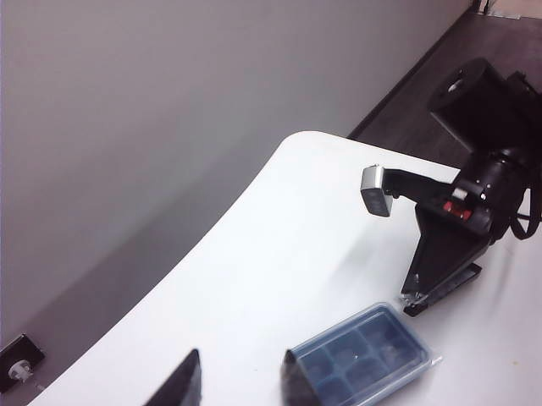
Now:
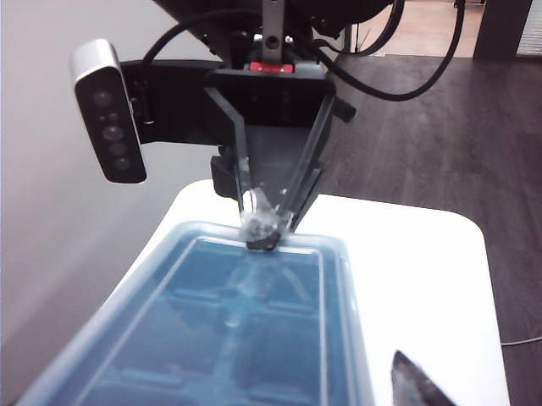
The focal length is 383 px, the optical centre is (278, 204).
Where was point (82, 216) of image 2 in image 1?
[187, 149]
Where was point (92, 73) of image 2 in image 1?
moved
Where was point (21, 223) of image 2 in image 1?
[136, 147]
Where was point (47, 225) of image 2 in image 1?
[157, 152]
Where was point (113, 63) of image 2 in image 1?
moved
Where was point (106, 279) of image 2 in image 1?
[199, 212]
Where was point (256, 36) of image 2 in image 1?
moved
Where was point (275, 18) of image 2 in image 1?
moved
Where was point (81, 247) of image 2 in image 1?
[182, 178]
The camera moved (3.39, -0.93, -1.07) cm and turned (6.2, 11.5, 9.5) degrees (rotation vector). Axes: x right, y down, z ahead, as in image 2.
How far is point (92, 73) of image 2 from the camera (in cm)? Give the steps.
Match in image 1: it moved, so can't triangulate
Depth by eye ≈ 17.9 cm
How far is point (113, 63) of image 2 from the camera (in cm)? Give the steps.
Match in image 1: it moved, so can't triangulate
Depth by eye ≈ 18.4 cm
